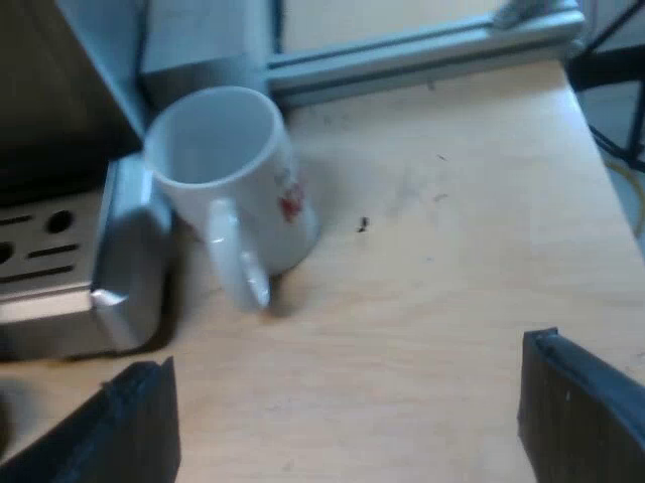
Not the length, the width: how wide is the white mug?
1: 3.9 cm
2: 7.2 cm
2
what length is the white mug
1: 46.8 cm
2: 19.1 cm
3: 12.2 cm
4: 29.9 cm
3
Work out how far the white mug is from the camera's viewpoint.
1: 121.7 cm
2: 213.5 cm
3: 39.6 cm
4: 69.4 cm
3
